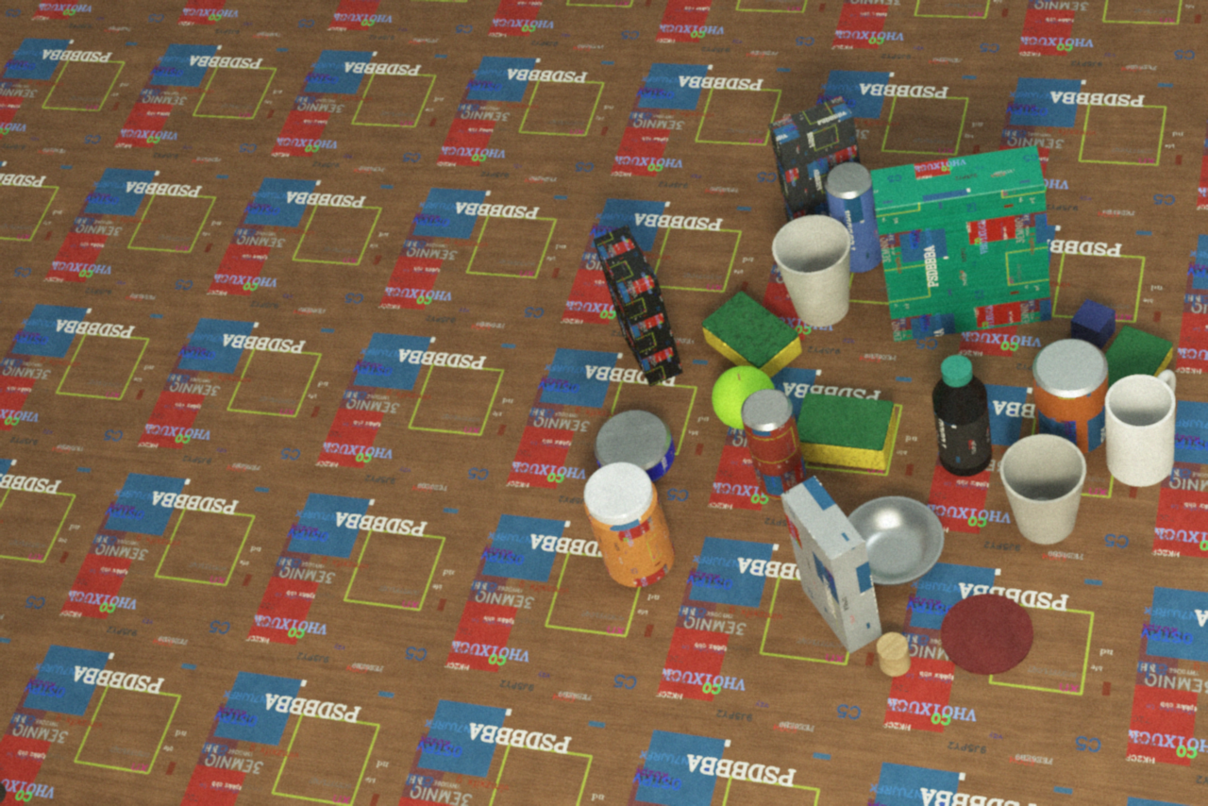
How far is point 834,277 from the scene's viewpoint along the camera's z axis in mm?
2276

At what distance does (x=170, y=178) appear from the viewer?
2708 millimetres

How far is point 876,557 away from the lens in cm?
215.0

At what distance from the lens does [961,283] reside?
224.0 cm

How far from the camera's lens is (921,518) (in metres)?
2.149

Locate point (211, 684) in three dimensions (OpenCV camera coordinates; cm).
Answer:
(-41.5, 29.8, 222.3)

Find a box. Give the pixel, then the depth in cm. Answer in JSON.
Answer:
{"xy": [638, 305], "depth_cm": 224.0}

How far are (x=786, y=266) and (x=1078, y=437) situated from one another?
38.4 centimetres

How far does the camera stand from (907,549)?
2.148 meters

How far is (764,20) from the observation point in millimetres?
2666

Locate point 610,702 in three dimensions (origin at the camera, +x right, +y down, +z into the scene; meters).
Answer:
(0.006, 0.302, 2.114)

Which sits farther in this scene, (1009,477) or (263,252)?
(263,252)

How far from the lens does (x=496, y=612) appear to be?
86.85 inches

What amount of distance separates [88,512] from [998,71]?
119.5 cm

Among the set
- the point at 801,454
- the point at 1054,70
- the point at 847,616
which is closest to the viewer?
the point at 847,616

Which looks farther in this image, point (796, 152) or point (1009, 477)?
point (796, 152)

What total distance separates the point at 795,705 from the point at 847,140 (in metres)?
0.648

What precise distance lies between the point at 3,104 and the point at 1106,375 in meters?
1.570
